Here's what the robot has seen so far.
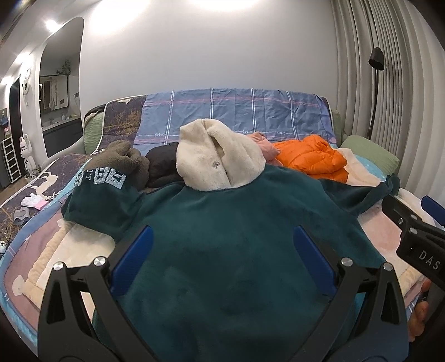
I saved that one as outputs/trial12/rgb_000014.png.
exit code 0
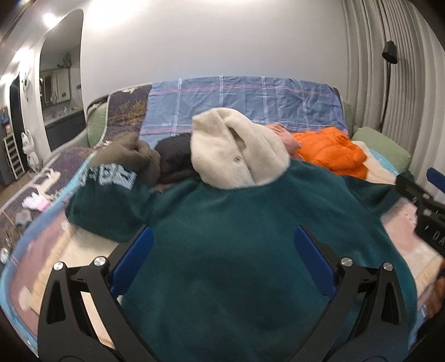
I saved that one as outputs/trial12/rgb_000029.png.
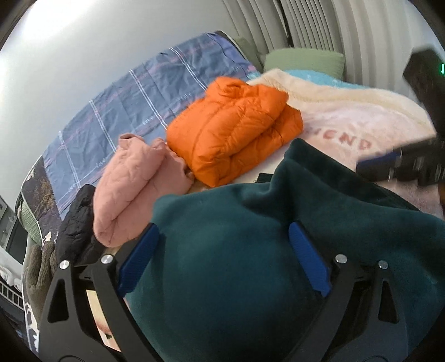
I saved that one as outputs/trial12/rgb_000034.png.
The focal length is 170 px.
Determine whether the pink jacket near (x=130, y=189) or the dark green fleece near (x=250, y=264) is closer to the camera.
dark green fleece

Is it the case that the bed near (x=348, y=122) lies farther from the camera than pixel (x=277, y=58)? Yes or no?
No

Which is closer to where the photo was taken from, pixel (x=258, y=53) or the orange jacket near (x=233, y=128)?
orange jacket near (x=233, y=128)

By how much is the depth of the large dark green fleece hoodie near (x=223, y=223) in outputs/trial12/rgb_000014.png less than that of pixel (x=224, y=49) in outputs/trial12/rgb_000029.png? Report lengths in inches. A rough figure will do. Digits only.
29

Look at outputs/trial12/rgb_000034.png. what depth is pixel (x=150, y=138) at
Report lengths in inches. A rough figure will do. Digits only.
33

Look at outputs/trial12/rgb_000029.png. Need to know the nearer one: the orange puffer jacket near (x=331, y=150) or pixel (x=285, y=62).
orange puffer jacket near (x=331, y=150)

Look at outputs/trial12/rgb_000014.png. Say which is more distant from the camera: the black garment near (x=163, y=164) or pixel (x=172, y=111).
pixel (x=172, y=111)

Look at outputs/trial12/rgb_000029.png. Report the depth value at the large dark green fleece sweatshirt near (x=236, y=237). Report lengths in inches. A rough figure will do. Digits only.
12

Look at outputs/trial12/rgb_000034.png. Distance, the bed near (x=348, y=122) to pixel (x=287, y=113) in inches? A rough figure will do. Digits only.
6

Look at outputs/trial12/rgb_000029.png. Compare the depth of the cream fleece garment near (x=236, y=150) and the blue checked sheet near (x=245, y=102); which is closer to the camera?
cream fleece garment

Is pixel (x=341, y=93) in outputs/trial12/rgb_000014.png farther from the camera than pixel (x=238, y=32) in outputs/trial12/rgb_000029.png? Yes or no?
Yes

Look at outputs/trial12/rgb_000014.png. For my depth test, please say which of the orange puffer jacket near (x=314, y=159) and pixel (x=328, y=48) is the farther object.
pixel (x=328, y=48)

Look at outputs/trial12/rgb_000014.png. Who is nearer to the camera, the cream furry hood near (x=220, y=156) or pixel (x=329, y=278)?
pixel (x=329, y=278)

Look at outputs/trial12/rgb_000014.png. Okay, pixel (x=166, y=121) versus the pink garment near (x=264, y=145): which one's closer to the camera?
pink garment near (x=264, y=145)

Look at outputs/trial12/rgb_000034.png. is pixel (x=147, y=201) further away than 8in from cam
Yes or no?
Yes

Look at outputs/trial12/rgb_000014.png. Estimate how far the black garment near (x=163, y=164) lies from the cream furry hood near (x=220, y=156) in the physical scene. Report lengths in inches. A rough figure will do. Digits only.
7

